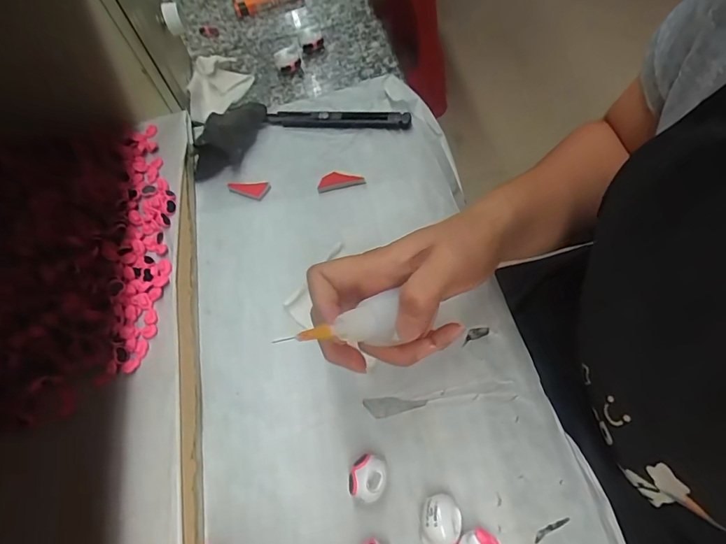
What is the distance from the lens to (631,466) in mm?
250

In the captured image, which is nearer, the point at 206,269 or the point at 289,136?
the point at 206,269

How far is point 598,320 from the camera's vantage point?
0.262 m

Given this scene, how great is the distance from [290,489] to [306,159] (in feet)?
0.849

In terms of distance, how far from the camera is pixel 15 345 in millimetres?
298

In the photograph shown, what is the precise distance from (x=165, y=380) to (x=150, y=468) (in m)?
0.053

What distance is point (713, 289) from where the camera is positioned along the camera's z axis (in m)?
0.207

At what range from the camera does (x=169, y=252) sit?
0.337 m

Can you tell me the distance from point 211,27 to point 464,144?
1.111 meters

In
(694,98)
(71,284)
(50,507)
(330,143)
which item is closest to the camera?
(694,98)

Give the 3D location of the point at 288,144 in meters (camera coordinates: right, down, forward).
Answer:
(-0.066, -0.114, 0.399)

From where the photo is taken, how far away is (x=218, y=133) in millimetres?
377

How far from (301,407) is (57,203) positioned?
252mm

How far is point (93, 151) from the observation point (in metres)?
0.383

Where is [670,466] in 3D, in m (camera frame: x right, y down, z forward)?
(0.154, 0.097, 0.224)

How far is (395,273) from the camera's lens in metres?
0.228

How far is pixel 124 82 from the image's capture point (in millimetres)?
379

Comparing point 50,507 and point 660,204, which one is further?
point 50,507

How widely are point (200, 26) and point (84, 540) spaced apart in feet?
1.602

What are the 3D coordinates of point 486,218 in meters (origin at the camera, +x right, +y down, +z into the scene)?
(0.067, -0.029, 0.243)

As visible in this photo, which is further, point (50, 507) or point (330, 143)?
point (330, 143)

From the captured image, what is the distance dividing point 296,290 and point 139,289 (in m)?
0.112

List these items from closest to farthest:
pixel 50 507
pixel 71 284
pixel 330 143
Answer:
pixel 50 507
pixel 71 284
pixel 330 143
